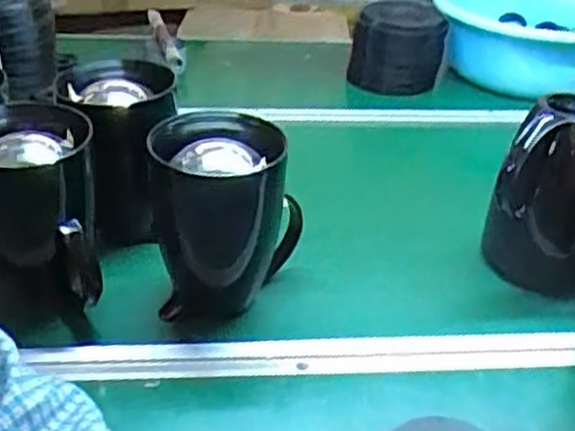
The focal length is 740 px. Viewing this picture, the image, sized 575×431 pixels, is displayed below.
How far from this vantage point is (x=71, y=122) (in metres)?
0.75

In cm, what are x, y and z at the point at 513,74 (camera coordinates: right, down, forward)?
(45.0, -28.0, 147.5)

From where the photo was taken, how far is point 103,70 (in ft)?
2.81

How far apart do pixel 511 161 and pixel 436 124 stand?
1.351ft

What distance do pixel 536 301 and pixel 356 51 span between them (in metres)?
0.68

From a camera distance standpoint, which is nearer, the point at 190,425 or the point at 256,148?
the point at 190,425

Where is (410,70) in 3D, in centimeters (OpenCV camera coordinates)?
(23.2, -27.4, 140.1)

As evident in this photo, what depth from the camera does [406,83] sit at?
1.42 metres

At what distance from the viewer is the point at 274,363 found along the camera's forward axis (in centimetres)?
72.4

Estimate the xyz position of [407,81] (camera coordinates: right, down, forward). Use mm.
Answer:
(229, -255, 1416)

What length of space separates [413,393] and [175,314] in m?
0.26

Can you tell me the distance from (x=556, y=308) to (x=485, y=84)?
76.0cm

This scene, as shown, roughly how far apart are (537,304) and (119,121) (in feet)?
1.65

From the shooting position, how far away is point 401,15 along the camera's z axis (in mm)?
1354

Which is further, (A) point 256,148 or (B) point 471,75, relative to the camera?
(B) point 471,75

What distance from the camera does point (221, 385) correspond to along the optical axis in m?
0.70

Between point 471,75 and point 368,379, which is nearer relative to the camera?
point 368,379

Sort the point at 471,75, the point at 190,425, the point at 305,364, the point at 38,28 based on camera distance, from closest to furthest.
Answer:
the point at 190,425 < the point at 305,364 < the point at 38,28 < the point at 471,75

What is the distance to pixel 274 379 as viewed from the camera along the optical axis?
706mm

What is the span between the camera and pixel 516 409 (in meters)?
0.68

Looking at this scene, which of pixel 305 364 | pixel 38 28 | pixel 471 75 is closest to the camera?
pixel 305 364

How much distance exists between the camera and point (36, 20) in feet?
3.73

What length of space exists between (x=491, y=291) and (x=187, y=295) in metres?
0.35
